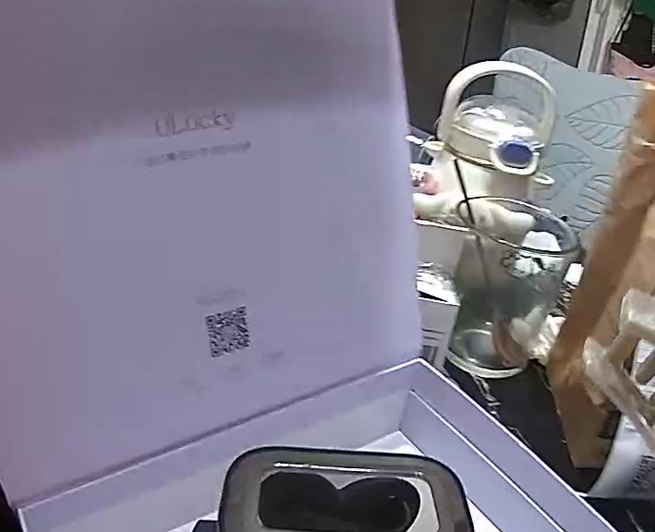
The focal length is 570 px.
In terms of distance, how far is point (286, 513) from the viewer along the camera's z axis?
0.311ft

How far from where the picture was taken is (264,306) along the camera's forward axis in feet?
0.806

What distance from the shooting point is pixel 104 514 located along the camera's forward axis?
0.217 metres

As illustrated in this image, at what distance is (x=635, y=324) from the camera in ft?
0.393

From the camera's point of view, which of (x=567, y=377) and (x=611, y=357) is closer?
(x=611, y=357)

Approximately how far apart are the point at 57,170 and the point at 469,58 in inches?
119.04

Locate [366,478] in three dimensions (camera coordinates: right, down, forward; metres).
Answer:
(0.007, 0.038, 0.096)

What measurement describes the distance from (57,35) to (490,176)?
328 mm

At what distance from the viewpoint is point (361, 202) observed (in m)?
0.268

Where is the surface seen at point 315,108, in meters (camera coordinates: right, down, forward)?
(-0.005, -0.071, 0.249)

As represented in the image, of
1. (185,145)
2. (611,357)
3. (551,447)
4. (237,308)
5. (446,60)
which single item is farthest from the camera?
(446,60)

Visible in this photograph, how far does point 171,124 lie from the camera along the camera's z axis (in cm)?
21.4

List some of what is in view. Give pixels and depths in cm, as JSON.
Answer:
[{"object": "box lid", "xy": [154, 133], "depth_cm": 21.1}, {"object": "open white gift box", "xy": [551, 493], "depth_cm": 23.9}]

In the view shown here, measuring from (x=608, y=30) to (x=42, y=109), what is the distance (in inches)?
75.61

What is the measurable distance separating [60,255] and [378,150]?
0.499ft

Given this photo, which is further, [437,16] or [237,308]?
[437,16]

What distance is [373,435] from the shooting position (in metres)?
0.311

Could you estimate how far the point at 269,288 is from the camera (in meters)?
0.246
